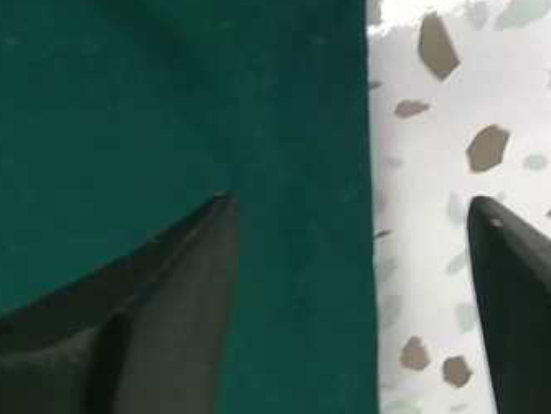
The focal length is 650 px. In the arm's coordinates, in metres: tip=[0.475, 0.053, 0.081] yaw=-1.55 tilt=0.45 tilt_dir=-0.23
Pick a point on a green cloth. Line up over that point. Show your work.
Green cloth: at (89, 32)
Going straight down, the gripper lands at: (329, 102)
Gap right in the image ≈ -0.069 m
Gap up in the image ≈ 0.027 m
Image right, in the arm's axes = (cos(yaw), sin(yaw)) = (cos(-1.55), sin(-1.55)) = (0.021, -1.000)
Image up, in the arm's axes = (-sin(yaw), cos(yaw)) = (1.000, 0.021)
Move = gap right × image right + gap up × image up = -0.069 × (0.021, -1.000) + 0.027 × (1.000, 0.021) = (0.026, 0.070) m
Target = tip + move = (0.475, 0.053) + (0.026, 0.070) = (0.501, 0.123) m
Length of the move = √(0.026² + 0.070²) = 0.075 m
Lined up already (within 0.02 m)? 0.075 ≥ 0.02, so no
